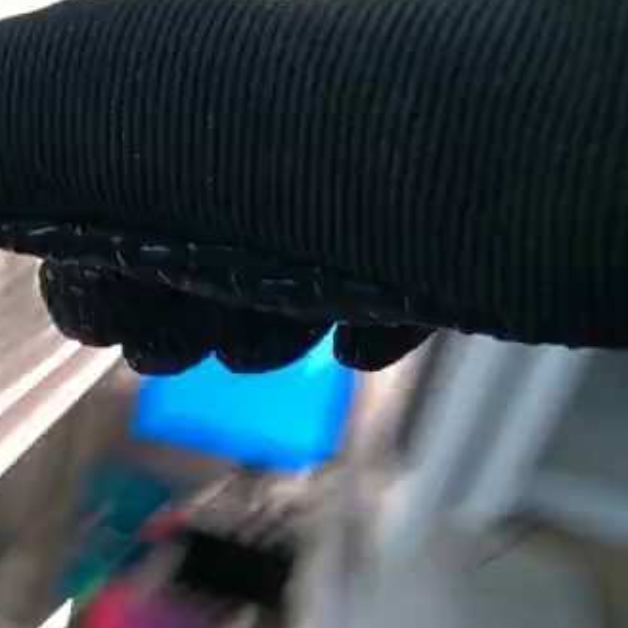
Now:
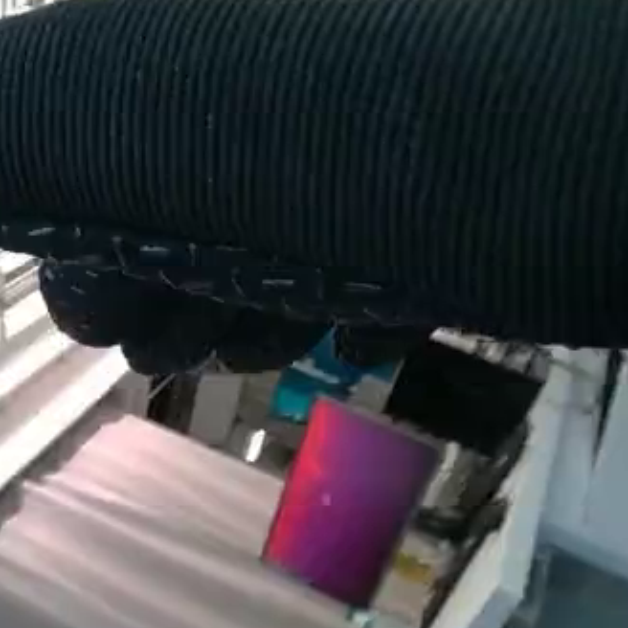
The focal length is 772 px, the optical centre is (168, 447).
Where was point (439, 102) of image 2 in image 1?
on the gripper
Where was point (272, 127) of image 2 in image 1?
on the gripper
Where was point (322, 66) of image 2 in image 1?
on the gripper
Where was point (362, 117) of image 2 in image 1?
on the gripper
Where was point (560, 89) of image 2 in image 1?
on the gripper
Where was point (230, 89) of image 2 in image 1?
on the gripper
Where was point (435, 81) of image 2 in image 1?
on the gripper
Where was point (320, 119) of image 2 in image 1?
on the gripper
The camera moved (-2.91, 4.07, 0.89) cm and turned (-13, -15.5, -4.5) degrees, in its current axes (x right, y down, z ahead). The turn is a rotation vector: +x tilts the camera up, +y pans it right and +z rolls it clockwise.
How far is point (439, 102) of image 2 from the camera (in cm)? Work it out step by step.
In image 1: it moves with the camera, so can't triangulate
Depth ≈ 5.8 cm
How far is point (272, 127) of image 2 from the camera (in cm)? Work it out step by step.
In image 1: it moves with the camera, so can't triangulate
Depth ≈ 6.3 cm
